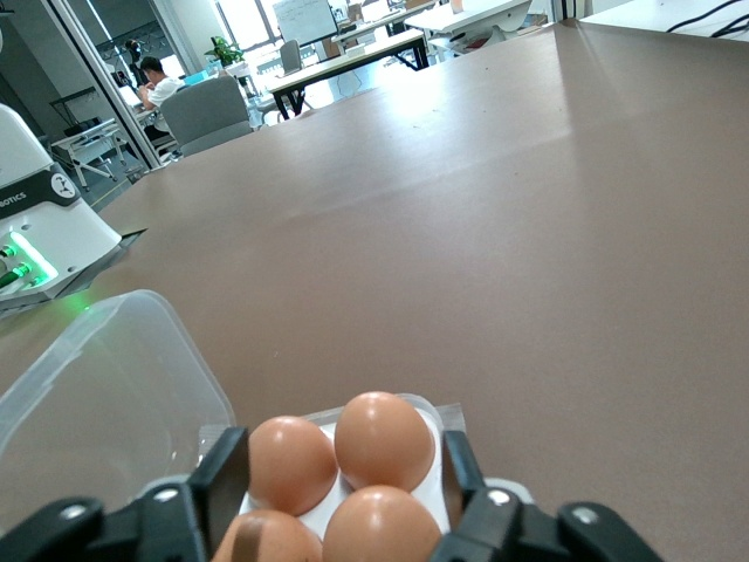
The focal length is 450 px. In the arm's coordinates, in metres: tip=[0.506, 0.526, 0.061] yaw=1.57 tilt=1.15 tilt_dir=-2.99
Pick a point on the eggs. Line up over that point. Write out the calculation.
Eggs: at (385, 440)
Spot straight below the gripper: (370, 488)
Offset right in the image ≈ 0.009 m
Offset up in the image ≈ 0.013 m
Image right, in the arm's axes = (cos(yaw), sin(yaw)) = (cos(1.57), sin(1.57)) = (0.001, 1.000)
Image up, in the arm's axes = (-sin(yaw), cos(yaw)) = (-1.000, 0.001)
Move = offset right * image right + offset up * image up = 0.009 * (0.001, 1.000) + 0.013 * (-1.000, 0.001) = (-0.013, 0.009) m
New position = tip + move = (0.506, 0.526) + (-0.013, 0.009) = (0.493, 0.535) m
Length of the move = sqrt((-0.013)^2 + 0.009^2) = 0.016 m
Lined up before moving (within 0.02 m)? 0.016 < 0.02, so yes
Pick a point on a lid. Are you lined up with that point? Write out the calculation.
Lid: at (107, 388)
Spot straight below the gripper: (370, 488)
Offset right in the image ≈ -0.090 m
Offset up in the image ≈ 0.024 m
Image right, in the arm's axes = (cos(yaw), sin(yaw)) = (cos(1.57), sin(1.57)) = (0.001, 1.000)
Image up, in the arm's axes = (-sin(yaw), cos(yaw)) = (-1.000, 0.001)
Move = offset right * image right + offset up * image up = -0.090 * (0.001, 1.000) + 0.024 * (-1.000, 0.001) = (-0.024, -0.090) m
New position = tip + move = (0.506, 0.526) + (-0.024, -0.090) = (0.482, 0.436) m
Length of the move = sqrt((-0.024)^2 + (-0.090)^2) = 0.093 m
Lined up (within 0.02 m)? 0.093 >= 0.02, so no
